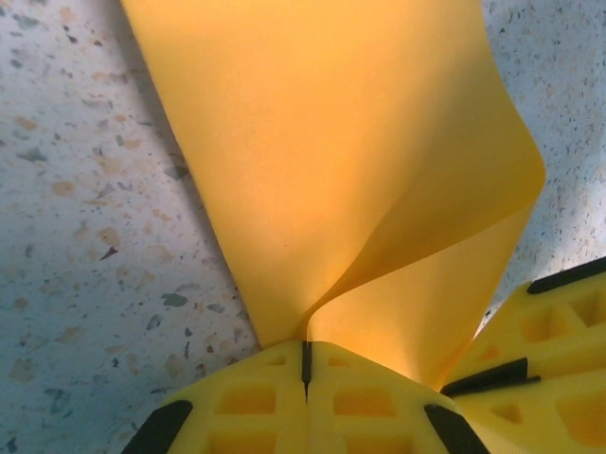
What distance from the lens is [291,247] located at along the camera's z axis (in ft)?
0.29

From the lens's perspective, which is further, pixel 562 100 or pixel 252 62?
pixel 562 100

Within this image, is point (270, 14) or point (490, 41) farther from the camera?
point (490, 41)

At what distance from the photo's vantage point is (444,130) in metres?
0.11

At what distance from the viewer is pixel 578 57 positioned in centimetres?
13.8

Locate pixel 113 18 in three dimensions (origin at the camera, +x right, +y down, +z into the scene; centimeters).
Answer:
(-3.3, -3.6, 6.4)

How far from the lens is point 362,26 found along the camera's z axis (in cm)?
8.7

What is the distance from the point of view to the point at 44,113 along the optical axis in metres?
0.06

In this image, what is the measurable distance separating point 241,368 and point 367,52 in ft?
0.26

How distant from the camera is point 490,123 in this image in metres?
0.12

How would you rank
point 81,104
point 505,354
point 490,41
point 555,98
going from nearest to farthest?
1. point 81,104
2. point 505,354
3. point 490,41
4. point 555,98

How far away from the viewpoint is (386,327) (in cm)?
10.7

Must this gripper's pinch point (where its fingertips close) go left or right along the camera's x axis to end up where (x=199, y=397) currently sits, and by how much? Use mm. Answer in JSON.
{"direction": "left", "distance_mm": 19}

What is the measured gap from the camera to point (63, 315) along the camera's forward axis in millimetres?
67

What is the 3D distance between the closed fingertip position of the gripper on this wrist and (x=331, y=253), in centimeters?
2.8

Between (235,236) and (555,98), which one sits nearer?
(235,236)

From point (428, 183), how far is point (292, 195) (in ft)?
0.15

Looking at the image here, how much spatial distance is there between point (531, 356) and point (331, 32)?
0.285ft

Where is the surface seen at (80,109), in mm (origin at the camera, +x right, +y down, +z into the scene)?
(-39, -20, 64)

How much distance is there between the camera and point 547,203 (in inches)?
5.66

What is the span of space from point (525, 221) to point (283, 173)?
0.337 feet

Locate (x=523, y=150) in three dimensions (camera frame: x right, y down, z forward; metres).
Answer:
(0.078, -0.027, 0.129)

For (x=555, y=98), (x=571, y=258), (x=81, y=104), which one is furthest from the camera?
(x=571, y=258)

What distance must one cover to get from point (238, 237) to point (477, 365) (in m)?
0.07

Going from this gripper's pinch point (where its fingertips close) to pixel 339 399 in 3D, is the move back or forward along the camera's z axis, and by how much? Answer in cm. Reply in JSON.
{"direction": "back", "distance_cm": 2.6}

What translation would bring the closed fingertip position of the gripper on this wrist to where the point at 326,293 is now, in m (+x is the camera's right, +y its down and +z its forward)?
(0.005, -0.017, 0.002)
